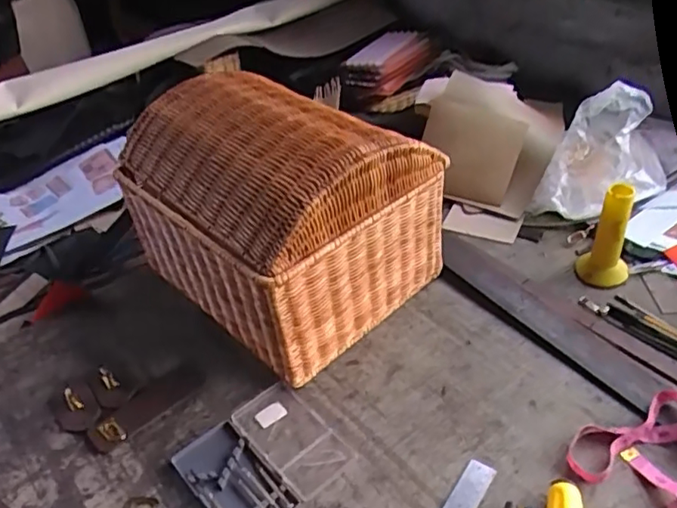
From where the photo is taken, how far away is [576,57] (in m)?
1.259

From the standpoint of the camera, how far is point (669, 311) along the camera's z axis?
721 millimetres

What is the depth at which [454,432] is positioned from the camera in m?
0.610

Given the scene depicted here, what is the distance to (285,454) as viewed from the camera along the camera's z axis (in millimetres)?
603

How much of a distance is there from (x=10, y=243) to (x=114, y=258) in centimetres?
19.3

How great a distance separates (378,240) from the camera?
2.182 feet

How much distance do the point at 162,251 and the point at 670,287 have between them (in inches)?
25.84

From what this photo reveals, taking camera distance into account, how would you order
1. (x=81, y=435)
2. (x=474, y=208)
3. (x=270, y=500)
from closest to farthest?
1. (x=270, y=500)
2. (x=81, y=435)
3. (x=474, y=208)

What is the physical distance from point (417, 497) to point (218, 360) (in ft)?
0.926

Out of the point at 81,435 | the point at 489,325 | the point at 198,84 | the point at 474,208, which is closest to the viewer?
the point at 81,435

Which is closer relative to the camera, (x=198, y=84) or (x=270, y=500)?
(x=270, y=500)

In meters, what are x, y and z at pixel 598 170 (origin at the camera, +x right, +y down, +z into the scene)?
(0.367, -0.118, 0.842)

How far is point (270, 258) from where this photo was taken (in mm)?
571

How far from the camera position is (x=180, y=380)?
69.1 cm

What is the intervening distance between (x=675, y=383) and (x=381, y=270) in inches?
13.33

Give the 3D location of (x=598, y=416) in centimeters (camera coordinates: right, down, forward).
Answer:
(26.6, 16.6, 61.2)

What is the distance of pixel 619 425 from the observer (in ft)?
1.976

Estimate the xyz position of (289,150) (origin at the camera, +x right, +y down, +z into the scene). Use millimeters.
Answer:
(-53, -113, 651)

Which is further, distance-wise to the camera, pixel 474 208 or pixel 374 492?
pixel 474 208

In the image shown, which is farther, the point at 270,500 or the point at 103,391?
the point at 103,391

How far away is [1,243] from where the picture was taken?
3.249ft

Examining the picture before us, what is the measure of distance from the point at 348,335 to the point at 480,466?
0.681 feet

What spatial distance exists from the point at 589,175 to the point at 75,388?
730mm
